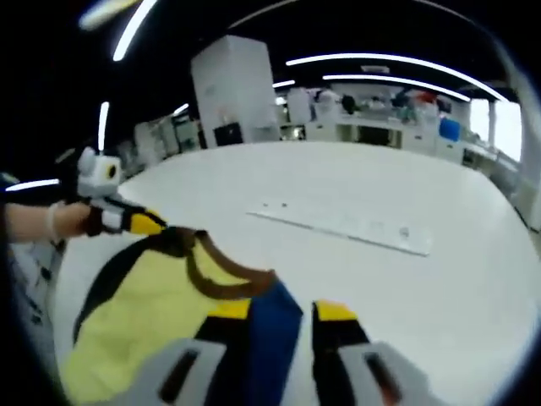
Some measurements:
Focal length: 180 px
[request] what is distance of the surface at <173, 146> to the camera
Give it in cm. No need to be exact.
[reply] 481 cm.
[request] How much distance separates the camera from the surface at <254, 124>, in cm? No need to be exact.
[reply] 250 cm.
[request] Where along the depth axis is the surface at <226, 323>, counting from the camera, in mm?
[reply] 78 mm.
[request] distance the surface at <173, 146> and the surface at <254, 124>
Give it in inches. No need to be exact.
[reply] 157 in.
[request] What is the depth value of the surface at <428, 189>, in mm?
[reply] 297 mm.
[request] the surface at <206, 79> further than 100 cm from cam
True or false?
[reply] True.
